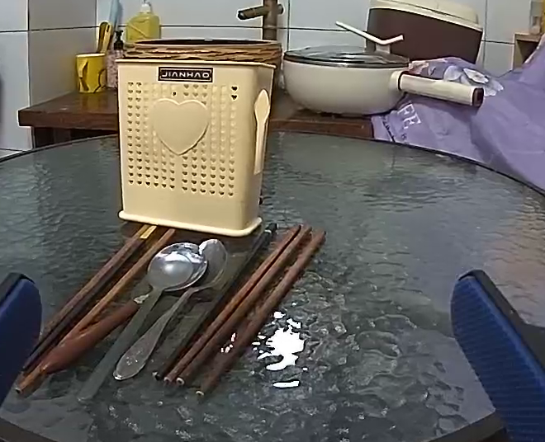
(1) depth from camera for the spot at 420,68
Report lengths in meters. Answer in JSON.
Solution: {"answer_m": 1.033}
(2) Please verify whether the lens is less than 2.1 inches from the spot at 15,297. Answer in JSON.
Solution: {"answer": false}
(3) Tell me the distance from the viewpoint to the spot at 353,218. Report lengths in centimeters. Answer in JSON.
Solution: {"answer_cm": 53.2}
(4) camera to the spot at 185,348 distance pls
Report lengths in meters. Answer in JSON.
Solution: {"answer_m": 0.312}
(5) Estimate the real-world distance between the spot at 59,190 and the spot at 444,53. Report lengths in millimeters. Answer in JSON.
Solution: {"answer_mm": 964}
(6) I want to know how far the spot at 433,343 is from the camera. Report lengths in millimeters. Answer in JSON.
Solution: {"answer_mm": 329}
